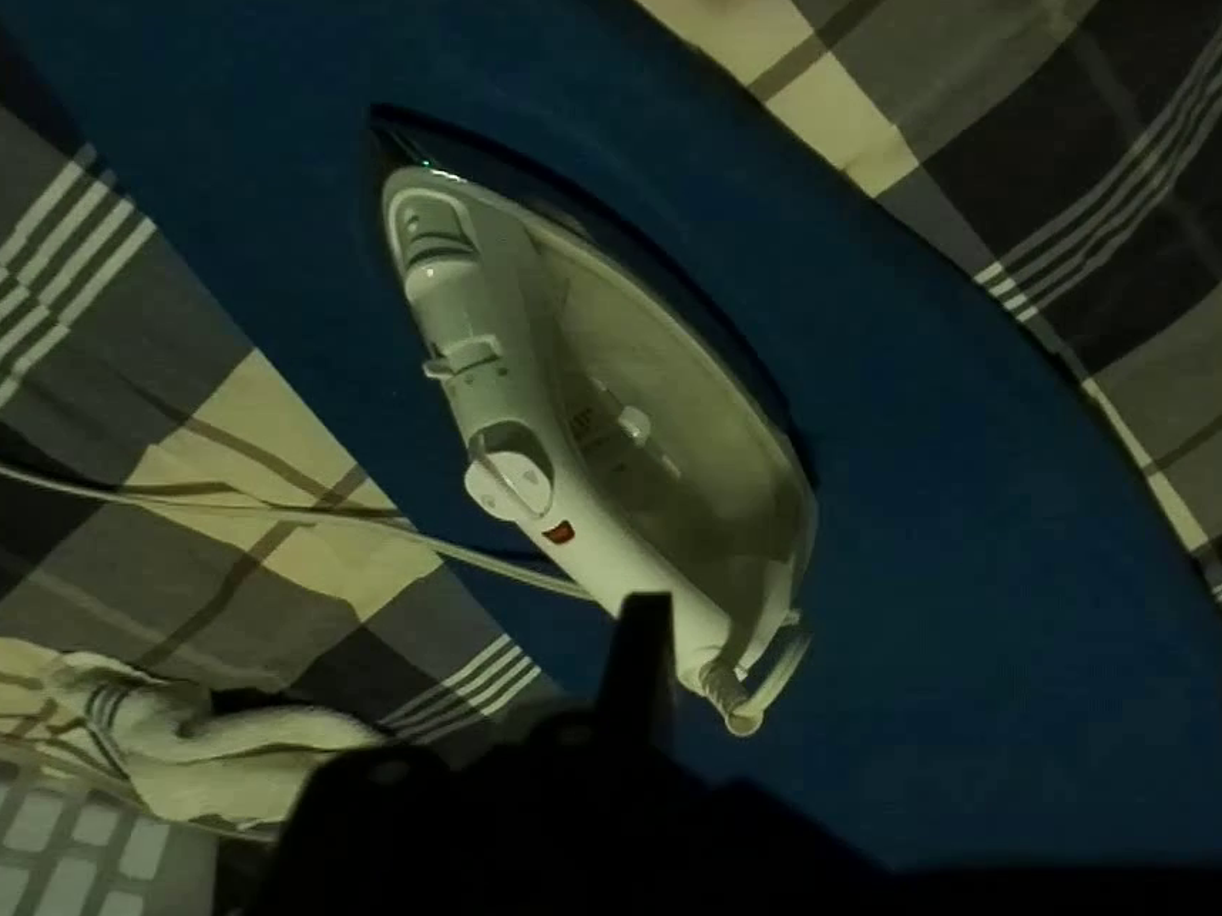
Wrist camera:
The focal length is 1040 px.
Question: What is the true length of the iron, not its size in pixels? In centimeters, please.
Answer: ~22.6 cm.

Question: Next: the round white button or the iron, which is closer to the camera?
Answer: The round white button.

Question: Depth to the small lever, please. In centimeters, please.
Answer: ~36.7 cm.

